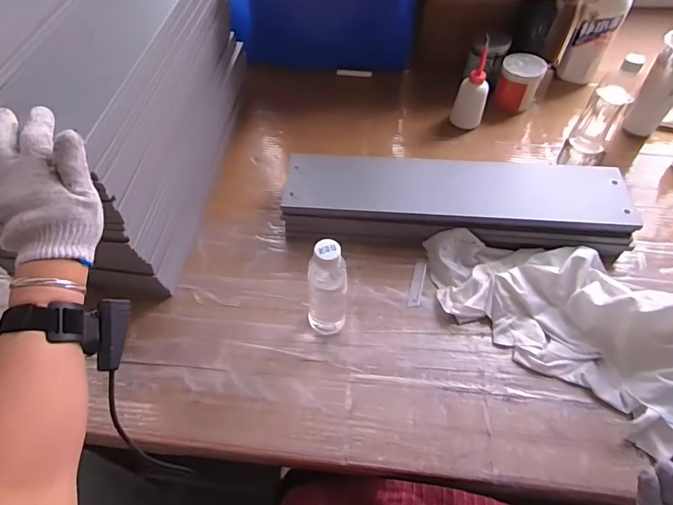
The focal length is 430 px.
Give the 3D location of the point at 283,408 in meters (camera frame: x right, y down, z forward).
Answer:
(-0.073, 0.214, 0.583)

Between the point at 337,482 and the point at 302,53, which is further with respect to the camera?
the point at 302,53

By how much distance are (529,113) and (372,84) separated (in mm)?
374

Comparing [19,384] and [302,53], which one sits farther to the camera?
[302,53]

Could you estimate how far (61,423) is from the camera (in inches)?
13.20

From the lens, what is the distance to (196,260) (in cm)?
72.2

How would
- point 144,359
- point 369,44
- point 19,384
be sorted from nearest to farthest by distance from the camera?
point 19,384
point 144,359
point 369,44

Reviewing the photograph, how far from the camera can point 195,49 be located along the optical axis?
67.1cm

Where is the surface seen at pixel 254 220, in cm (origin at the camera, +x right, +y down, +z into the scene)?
(-15.7, -6.0, 80.5)

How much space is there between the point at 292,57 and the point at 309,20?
0.09 metres

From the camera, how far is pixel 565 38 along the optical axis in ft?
3.42

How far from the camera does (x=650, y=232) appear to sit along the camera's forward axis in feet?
2.69

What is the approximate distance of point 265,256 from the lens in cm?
74.5

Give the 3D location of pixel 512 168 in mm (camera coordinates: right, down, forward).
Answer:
(347, -167, 865)

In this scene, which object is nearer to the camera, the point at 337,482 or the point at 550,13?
the point at 337,482

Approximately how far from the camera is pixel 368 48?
1.03 m

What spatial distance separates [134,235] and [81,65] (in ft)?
0.72

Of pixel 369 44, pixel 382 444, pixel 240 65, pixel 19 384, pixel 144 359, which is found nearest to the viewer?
pixel 19 384

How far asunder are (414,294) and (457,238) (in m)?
0.12

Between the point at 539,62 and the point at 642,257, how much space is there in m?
0.45

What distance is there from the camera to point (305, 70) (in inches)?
41.77

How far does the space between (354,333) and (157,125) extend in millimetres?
404

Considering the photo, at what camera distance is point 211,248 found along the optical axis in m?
0.75
